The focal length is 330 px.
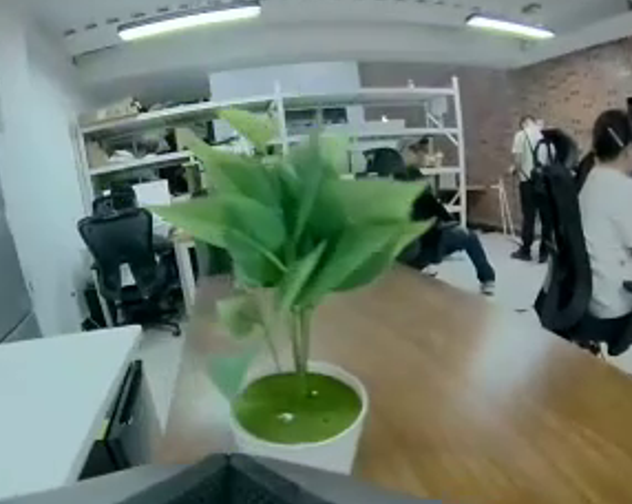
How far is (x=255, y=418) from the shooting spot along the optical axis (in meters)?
0.23

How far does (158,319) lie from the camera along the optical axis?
2.51 m

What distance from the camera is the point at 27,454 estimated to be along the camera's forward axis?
233 mm

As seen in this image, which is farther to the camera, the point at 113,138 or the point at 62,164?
the point at 113,138

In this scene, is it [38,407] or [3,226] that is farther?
[3,226]

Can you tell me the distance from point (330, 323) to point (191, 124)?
3.42 metres

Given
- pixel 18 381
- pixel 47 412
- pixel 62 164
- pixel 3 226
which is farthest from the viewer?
pixel 62 164

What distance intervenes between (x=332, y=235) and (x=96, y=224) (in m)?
2.26

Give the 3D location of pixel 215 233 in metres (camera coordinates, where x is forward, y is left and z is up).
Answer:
(0.206, 0.063, 0.013)

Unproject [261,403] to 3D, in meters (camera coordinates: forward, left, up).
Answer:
(0.248, 0.040, -0.121)

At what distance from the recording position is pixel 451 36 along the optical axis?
4.22 meters

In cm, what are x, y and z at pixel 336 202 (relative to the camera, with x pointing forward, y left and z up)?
(20.9, -1.3, 3.1)

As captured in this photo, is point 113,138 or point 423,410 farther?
point 113,138

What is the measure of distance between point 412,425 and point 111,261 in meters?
2.31

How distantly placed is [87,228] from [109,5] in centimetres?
217.6

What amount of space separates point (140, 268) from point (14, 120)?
1.30 meters

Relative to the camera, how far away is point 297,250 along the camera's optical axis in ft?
0.69

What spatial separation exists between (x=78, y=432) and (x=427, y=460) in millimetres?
379

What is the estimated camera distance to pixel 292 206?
0.21 metres

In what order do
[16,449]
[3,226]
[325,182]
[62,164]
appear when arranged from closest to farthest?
1. [325,182]
2. [16,449]
3. [3,226]
4. [62,164]

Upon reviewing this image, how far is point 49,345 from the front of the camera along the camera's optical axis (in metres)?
0.49

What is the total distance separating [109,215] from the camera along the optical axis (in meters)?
1.97

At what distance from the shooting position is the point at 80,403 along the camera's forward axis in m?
0.33
